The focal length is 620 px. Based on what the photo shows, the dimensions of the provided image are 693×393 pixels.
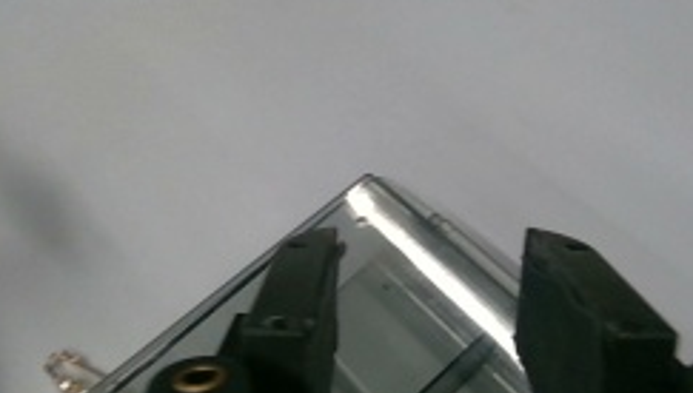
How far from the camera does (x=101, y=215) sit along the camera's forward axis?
0.960 feet

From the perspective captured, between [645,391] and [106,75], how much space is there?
335 millimetres

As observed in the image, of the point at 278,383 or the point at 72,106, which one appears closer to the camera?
the point at 278,383

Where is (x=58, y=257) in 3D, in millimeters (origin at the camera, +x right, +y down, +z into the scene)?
(-131, 28, 284)

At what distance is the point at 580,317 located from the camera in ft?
0.242

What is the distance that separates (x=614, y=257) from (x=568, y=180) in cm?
3.8

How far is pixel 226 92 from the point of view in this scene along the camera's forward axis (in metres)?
0.319

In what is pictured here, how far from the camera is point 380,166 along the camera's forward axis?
0.894 feet

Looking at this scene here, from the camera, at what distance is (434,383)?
21.4 centimetres

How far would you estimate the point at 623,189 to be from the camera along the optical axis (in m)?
0.242

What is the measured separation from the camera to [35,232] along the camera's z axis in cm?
29.6

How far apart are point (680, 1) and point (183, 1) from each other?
10.35 inches

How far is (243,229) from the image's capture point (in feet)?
0.886

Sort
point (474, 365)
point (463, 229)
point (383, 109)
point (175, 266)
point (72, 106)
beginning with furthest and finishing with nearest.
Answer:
point (72, 106), point (383, 109), point (175, 266), point (463, 229), point (474, 365)

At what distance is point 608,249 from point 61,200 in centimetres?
24.8

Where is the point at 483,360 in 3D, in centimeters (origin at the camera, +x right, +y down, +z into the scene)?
(4.9, 5.8, 21.5)

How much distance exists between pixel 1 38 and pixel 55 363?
0.231 metres

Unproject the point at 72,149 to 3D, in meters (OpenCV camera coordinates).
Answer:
(-0.139, -0.024, 0.321)

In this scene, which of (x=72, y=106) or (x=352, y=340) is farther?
(x=72, y=106)

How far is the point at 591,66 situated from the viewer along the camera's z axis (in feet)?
0.913

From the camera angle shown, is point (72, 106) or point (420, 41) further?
point (72, 106)

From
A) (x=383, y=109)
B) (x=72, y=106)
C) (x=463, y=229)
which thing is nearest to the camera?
(x=463, y=229)

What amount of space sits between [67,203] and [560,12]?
254 millimetres
